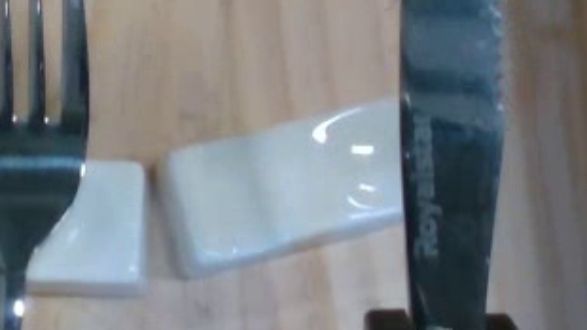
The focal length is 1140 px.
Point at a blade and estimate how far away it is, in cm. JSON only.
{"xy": [453, 80], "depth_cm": 17.0}
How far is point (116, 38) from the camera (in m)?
0.313
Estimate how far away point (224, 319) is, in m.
0.295
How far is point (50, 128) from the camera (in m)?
0.281
